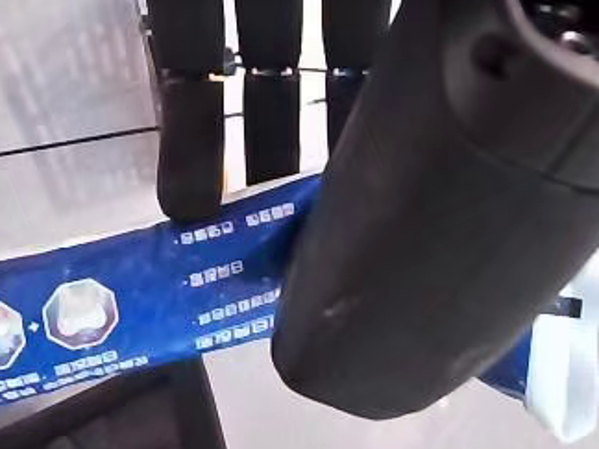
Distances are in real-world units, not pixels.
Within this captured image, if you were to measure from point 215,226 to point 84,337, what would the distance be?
0.033 m

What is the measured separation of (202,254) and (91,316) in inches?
0.96

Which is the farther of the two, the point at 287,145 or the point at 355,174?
the point at 287,145

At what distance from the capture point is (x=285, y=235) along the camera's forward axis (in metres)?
0.114

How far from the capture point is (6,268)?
0.117m

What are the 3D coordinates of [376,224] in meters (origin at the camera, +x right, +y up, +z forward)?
(0.009, 0.000, 0.062)

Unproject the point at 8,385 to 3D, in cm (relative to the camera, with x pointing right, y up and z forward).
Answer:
(-5.9, -3.2, 11.9)

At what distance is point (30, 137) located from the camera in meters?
0.508

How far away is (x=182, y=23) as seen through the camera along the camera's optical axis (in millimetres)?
112

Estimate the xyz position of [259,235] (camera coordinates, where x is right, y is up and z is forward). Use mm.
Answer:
(-8, -2, 114)

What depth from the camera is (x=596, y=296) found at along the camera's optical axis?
0.309ft

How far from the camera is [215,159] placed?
0.117 metres

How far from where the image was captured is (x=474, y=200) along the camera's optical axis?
0.053m

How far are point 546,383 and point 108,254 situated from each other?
0.084 metres

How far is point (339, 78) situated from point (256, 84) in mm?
20

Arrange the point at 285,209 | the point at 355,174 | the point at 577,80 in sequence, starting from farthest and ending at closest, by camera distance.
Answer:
the point at 285,209 > the point at 355,174 > the point at 577,80

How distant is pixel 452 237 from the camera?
57 mm

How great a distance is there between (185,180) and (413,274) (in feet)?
0.213

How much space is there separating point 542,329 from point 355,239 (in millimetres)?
46

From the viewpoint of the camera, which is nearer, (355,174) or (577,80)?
(577,80)

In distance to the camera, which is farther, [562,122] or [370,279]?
[370,279]

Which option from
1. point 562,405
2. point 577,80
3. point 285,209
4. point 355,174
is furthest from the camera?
point 285,209

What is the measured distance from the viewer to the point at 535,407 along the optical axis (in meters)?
0.095
